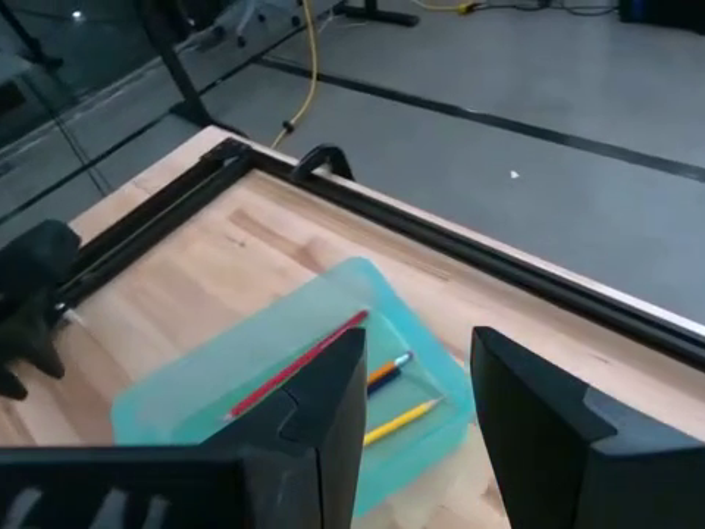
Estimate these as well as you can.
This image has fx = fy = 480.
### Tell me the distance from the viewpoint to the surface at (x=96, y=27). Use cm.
roughly 345.6 cm

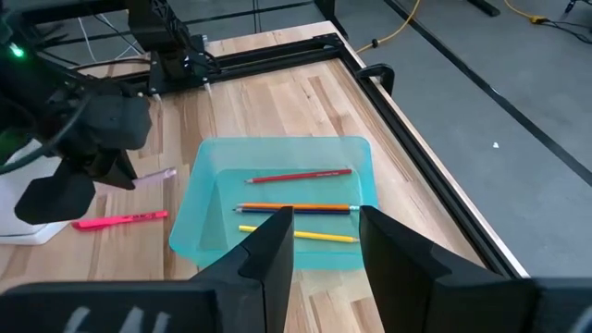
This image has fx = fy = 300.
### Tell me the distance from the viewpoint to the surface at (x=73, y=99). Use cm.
roughly 25.8 cm

